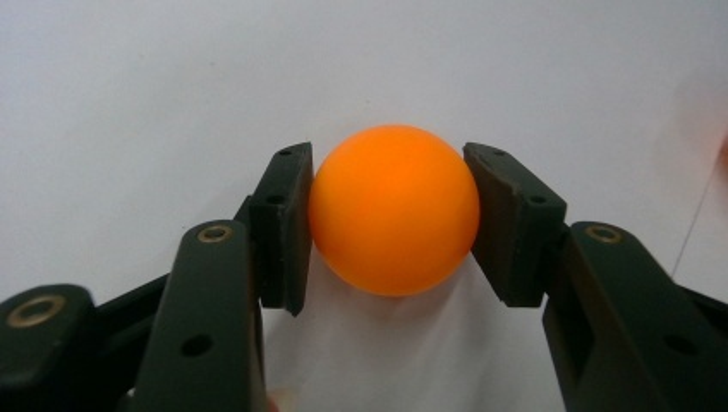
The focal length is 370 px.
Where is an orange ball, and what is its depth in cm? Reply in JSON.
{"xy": [392, 203], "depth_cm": 7.2}
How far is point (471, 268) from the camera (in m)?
0.109
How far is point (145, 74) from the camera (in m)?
0.124
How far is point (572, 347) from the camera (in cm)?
6.7
